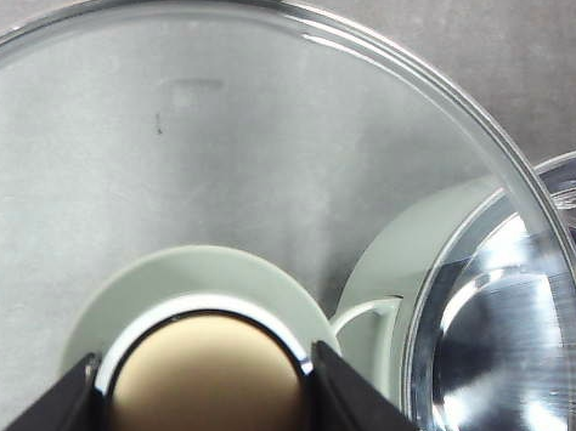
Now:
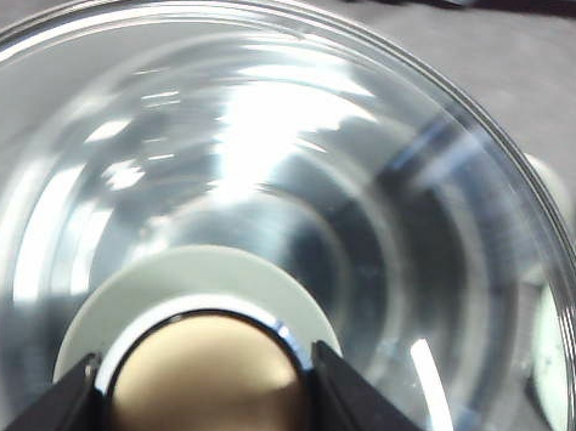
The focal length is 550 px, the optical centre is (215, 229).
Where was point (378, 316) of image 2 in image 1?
out of view
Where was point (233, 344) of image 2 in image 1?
moved
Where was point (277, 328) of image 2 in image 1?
moved
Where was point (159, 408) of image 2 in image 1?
moved
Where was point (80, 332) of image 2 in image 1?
moved
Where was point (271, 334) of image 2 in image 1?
moved
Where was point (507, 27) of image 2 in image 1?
out of view
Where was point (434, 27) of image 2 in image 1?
out of view
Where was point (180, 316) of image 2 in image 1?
moved
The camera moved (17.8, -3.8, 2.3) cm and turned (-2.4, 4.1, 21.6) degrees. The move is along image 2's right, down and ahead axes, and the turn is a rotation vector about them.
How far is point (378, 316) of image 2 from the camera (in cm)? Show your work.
In image 1: out of view, so can't triangulate
Estimated depth ≈ 31.1 cm
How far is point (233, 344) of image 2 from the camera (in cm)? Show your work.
In image 1: it moved, so can't triangulate
Estimated depth ≈ 11.1 cm
